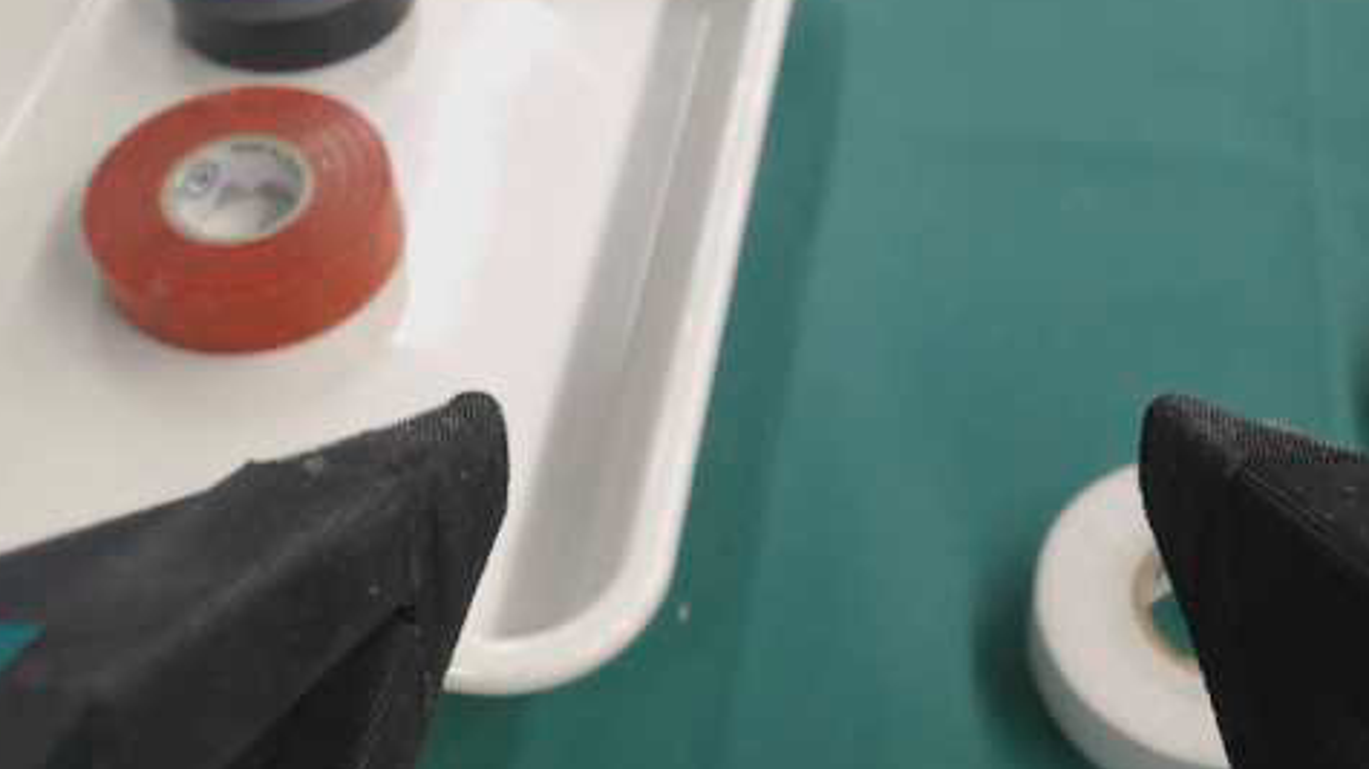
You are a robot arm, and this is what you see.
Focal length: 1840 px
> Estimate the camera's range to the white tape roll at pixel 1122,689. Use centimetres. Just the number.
36.4
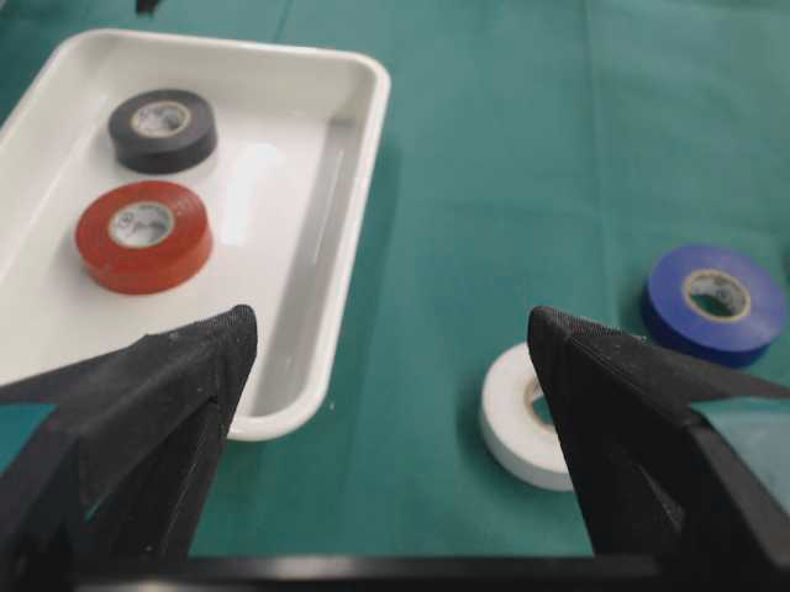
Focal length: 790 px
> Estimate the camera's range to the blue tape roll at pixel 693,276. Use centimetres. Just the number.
43.4
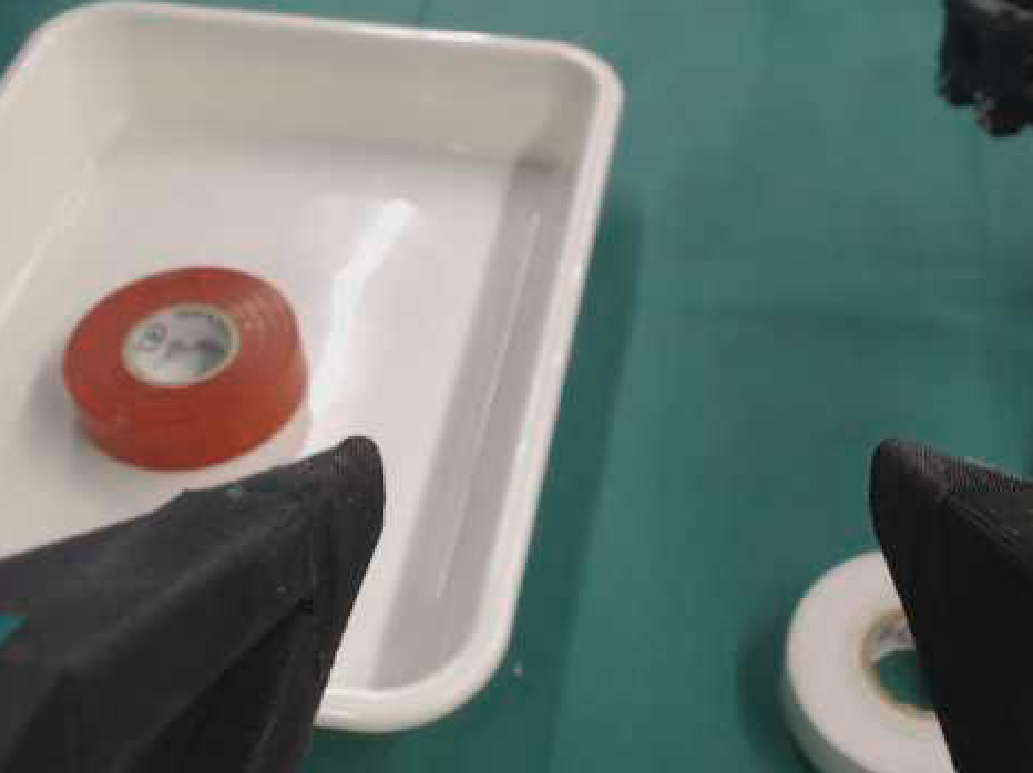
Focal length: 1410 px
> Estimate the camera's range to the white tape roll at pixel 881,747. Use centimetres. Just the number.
36.9
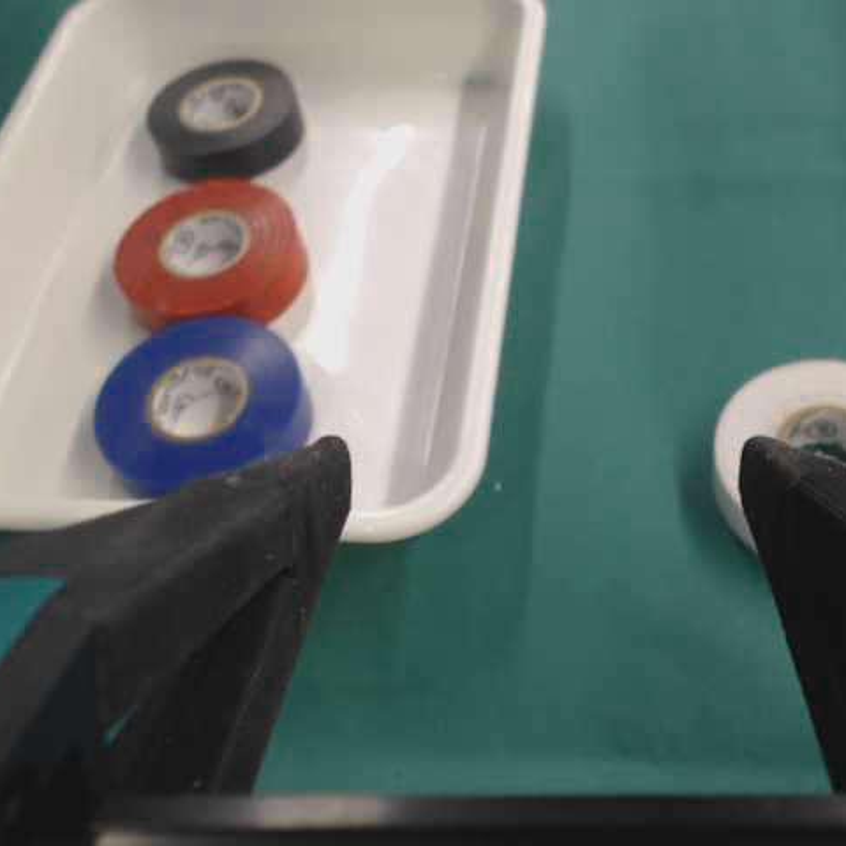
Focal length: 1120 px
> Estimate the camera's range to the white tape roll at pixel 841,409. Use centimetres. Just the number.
37.9
